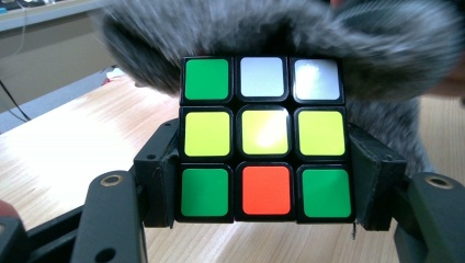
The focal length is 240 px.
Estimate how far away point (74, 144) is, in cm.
32.4
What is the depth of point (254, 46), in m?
0.089
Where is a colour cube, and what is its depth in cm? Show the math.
Position in the image: (265, 172)
Opposite edges: (179, 139), (347, 139)
Apparent size = 347 - 179 = 168 px
Actual size ≈ 6.0 cm
Distance from the camera = focal length · actual size / apparent size = 240 · 6.0 / 168 = 8.6 cm
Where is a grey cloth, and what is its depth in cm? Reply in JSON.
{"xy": [410, 27], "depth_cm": 9.4}
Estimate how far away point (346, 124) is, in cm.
8.5
